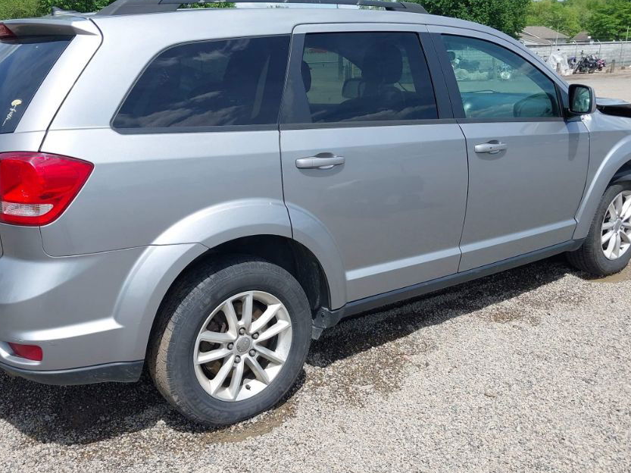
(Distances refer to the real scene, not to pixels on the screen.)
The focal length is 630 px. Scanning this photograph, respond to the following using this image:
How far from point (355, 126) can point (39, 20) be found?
1.52 m

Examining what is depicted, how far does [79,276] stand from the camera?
94.6 inches

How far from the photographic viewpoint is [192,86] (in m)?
2.70

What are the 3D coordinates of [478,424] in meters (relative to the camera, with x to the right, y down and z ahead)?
(0.77, 0.89, 3.03)

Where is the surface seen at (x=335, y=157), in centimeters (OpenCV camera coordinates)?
(9, -38, 301)

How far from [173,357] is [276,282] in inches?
22.4

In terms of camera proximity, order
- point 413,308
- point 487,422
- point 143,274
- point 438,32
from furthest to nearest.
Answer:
point 413,308 → point 438,32 → point 487,422 → point 143,274

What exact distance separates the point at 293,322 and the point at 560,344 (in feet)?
5.82

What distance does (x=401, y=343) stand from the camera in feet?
12.7

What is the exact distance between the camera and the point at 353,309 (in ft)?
11.0

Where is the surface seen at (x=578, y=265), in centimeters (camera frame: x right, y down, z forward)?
(200, 22, 488)

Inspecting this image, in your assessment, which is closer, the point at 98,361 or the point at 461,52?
the point at 98,361

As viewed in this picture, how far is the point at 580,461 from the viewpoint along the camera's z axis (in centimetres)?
278

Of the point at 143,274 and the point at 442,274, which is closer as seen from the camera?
the point at 143,274

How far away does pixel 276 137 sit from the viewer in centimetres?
286

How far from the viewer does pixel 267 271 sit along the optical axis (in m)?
2.86

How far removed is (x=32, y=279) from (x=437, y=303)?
2.86 meters

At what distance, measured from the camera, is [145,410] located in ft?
10.2

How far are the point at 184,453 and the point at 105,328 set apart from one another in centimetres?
71

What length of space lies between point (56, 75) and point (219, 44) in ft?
2.39

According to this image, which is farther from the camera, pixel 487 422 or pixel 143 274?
pixel 487 422

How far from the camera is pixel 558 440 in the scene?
2.91 meters

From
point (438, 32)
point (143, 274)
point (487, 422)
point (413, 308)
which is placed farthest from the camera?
point (413, 308)
